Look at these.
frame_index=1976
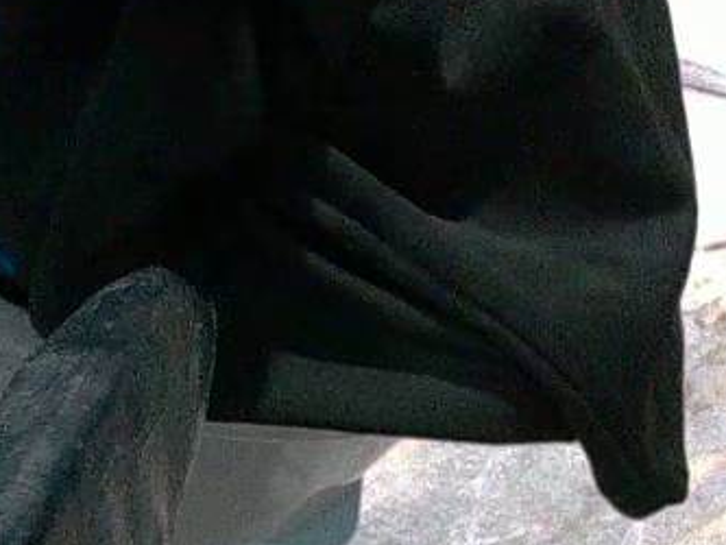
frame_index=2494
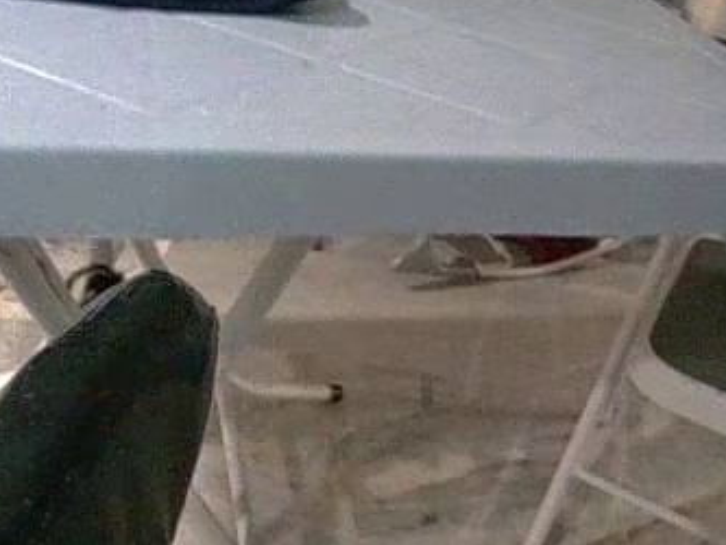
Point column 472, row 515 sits 118 cm from the camera.
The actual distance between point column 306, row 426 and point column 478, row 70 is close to 86 cm.
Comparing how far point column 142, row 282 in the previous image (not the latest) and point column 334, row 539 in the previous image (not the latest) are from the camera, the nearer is point column 142, row 282 in the previous image (not the latest).
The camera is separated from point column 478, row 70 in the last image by 50 cm.
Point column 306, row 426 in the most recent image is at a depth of 128 cm.
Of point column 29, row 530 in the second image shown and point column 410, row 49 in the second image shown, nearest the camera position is point column 29, row 530 in the second image shown.
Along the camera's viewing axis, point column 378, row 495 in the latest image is 118 cm out.
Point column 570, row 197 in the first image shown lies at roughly 26 cm from the camera.
